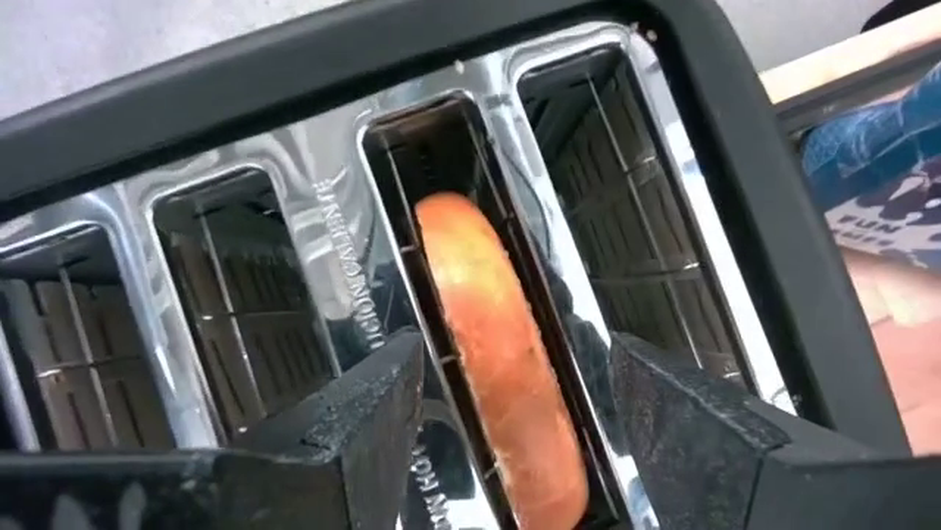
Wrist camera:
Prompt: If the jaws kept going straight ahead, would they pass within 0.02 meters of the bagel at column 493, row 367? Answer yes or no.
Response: Yes

